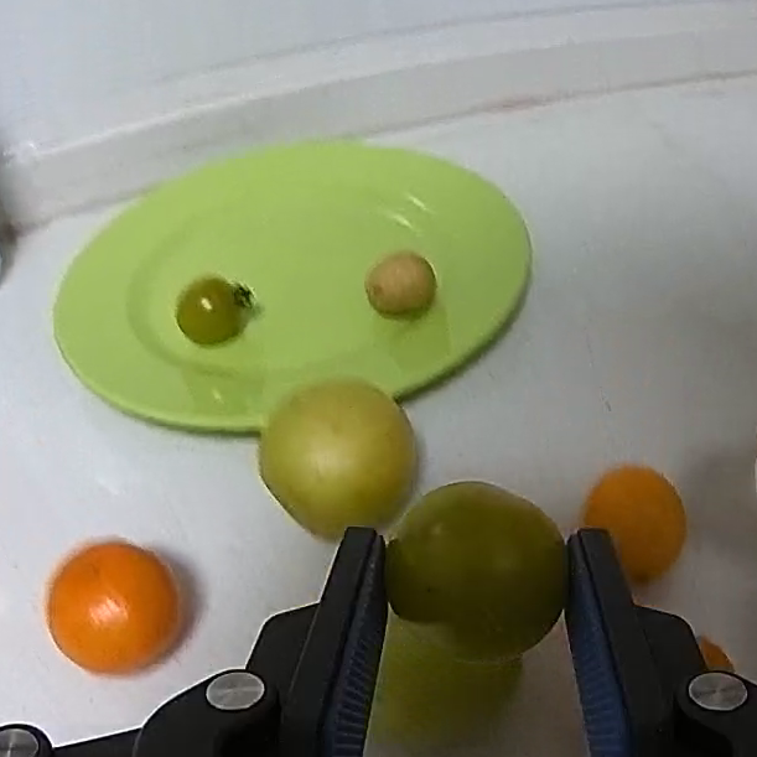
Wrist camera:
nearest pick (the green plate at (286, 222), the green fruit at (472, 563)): The green fruit
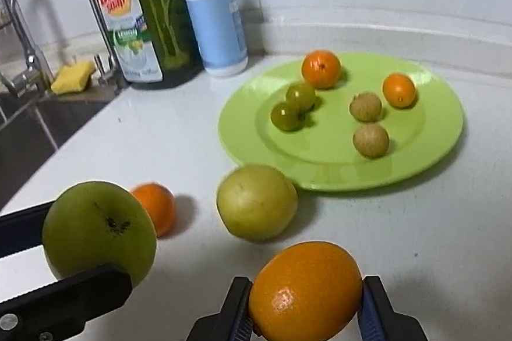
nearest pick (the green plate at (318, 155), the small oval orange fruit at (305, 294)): The small oval orange fruit
